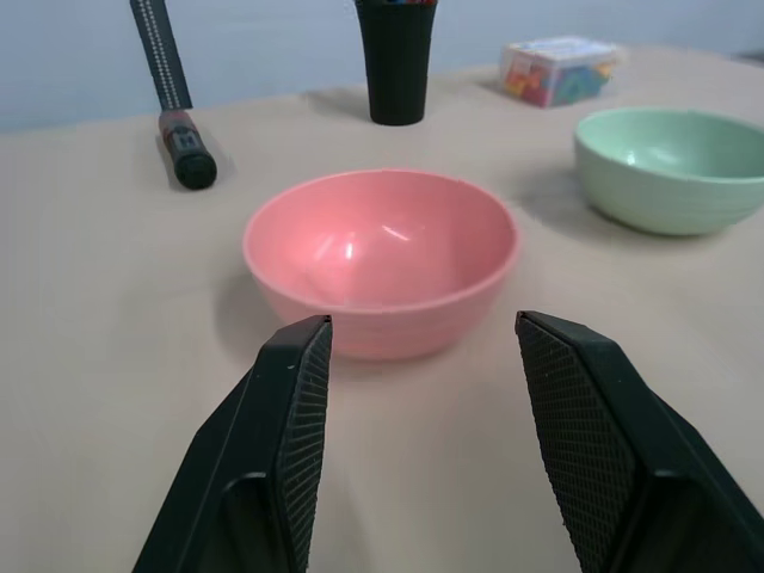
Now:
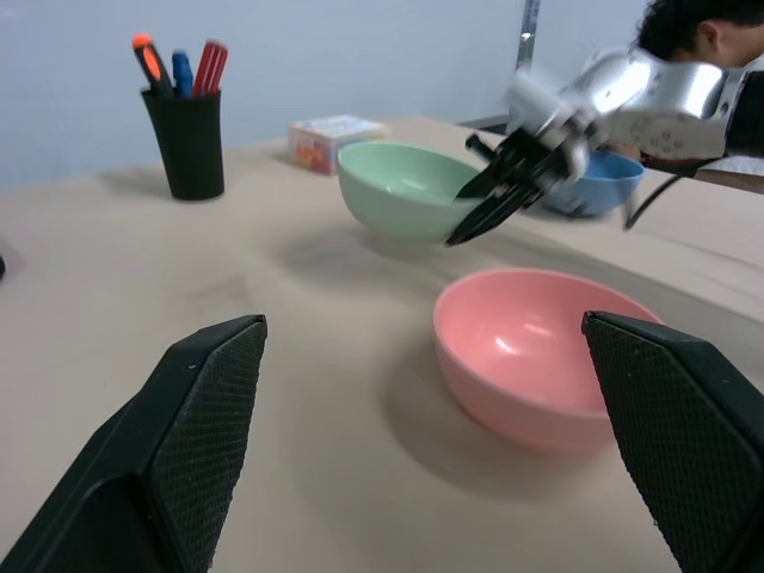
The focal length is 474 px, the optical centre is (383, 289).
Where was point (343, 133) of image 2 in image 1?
[568, 55]
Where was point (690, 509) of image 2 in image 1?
on the gripper
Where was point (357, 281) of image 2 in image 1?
[564, 237]
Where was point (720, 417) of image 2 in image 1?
on the gripper
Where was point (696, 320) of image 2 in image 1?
out of view
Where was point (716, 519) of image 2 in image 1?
on the gripper
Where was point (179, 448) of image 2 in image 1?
on the gripper
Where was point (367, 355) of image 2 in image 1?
hidden
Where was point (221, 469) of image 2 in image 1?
on the gripper
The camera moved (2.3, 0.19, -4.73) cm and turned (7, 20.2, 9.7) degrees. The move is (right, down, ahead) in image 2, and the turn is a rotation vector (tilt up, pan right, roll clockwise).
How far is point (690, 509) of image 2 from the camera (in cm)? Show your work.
Match in image 1: it moves with the camera, so can't triangulate
Estimated depth: about 6.8 cm
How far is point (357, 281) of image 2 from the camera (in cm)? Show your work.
Match in image 1: (564, 237)
Lens distortion: small
Without the rotation = (564, 237) rotated by (-7, -20.2, -9.7) degrees = (383, 283)
Parallax in x = 383 - 357 = 26 px
Pixels from centre = 383 - 383 = 0 px
Depth = (focal length * move right - pixels from centre * move ahead) / parallax = (474 * 2.3 - 0 * (-4.73)) / 26 = (1090.2 - 0) / 26 = 1090.2 / 26 = 41.9 cm
